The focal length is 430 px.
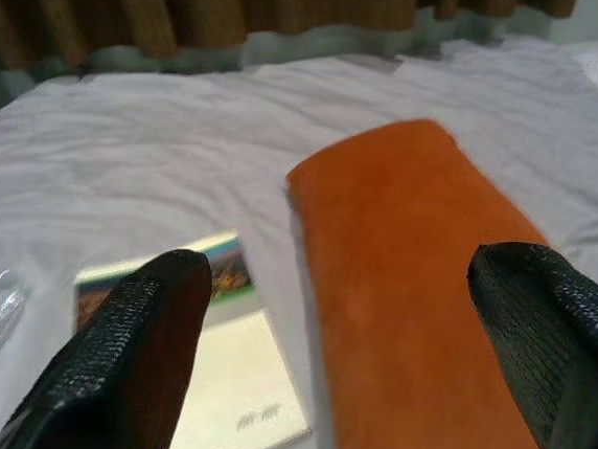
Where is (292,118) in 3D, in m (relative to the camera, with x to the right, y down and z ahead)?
(-0.011, -0.186, 0.753)

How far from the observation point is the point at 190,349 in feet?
0.30

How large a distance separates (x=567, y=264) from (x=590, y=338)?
21 millimetres

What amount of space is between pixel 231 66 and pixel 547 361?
37.65 inches

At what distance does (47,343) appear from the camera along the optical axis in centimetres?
40.5

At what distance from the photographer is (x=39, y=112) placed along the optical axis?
2.677ft

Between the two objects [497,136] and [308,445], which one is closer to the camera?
[308,445]

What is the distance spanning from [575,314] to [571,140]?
2.228 feet

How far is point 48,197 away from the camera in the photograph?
1.920ft

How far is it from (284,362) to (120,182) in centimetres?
37.8

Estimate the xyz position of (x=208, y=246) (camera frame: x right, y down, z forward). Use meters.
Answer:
(-0.104, 0.026, 0.495)

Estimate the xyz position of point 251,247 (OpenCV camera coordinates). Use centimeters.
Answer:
(-5.5, 2.7, 49.3)

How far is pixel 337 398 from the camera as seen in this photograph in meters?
0.28

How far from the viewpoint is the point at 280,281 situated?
45.1 cm

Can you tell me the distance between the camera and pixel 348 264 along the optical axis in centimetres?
35.3

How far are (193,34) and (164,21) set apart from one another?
6.2 cm

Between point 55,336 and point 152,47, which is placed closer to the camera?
point 55,336

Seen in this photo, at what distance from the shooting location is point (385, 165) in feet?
1.46

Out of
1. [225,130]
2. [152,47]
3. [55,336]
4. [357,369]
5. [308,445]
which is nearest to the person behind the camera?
[357,369]

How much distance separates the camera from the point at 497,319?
86 mm

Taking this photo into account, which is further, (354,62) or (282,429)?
(354,62)

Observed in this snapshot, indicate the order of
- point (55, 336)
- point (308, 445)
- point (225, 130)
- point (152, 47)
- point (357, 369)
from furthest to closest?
point (152, 47), point (225, 130), point (55, 336), point (308, 445), point (357, 369)
